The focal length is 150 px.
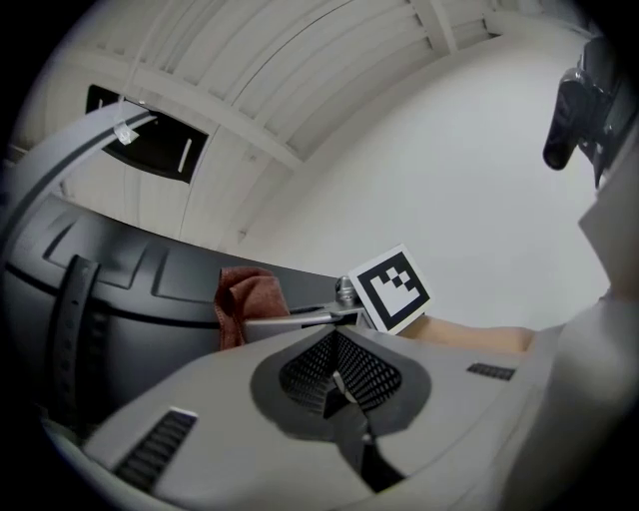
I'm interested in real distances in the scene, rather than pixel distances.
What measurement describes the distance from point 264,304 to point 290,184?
1.172 m

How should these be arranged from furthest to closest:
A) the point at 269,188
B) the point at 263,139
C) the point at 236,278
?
1. the point at 269,188
2. the point at 263,139
3. the point at 236,278

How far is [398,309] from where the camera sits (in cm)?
10.8

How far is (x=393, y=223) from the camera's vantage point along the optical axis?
0.547 m

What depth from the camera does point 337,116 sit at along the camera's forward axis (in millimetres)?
920

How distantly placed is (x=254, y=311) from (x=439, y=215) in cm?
59.3

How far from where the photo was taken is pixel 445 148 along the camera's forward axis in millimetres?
441

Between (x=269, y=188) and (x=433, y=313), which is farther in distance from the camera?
(x=269, y=188)

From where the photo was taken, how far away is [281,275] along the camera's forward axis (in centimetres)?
31.1

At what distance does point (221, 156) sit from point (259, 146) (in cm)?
37.5

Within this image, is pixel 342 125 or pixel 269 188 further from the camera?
pixel 269 188

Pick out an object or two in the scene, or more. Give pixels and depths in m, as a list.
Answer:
- cloth (250, 300): 0.139 m

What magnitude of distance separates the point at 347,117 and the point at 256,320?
132.3cm

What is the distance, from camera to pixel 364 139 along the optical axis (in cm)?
72.7

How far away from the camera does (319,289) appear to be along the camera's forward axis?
0.371 meters

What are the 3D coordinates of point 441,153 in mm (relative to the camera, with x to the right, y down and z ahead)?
(480, -413, 451)

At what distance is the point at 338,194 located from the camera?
76.5 cm

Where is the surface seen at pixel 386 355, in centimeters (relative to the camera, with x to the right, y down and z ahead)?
(3.2, 5.1, 6.4)
